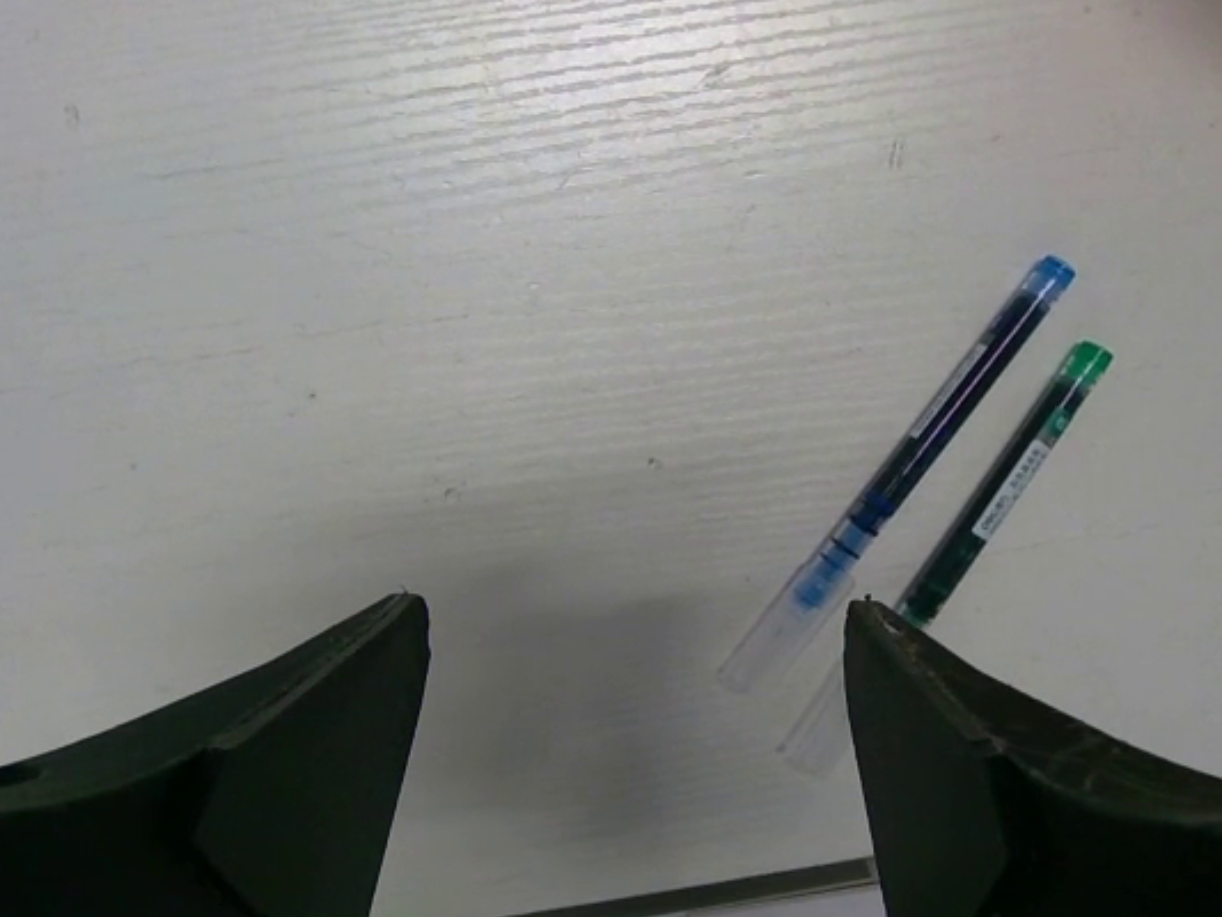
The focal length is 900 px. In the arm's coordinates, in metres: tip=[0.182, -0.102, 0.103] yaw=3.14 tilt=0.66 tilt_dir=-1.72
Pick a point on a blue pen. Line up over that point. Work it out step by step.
Blue pen: at (789, 622)
Going straight down, the gripper lands at: (606, 499)
Gap right in the picture ≈ 0.051 m
Gap up in the picture ≈ -0.036 m
Picture right, in the arm's axes = (cos(yaw), sin(yaw)) = (cos(3.14), sin(3.14)) = (-1.000, 0.002)
Picture up, in the arm's axes = (-sin(yaw), cos(yaw)) = (-0.002, -1.000)
Move = gap right × picture right + gap up × picture up = 0.051 × (-1.000, 0.002) + (-0.036) × (-0.002, -1.000) = (-0.051, 0.036) m
New position = tip + move = (0.182, -0.102) + (-0.051, 0.036) = (0.131, -0.066) m
Length of the move = √((-0.051)² + 0.036²) = 0.062 m
Lined up to begin with (within 0.02 m)? 0.062 ≥ 0.02, so no
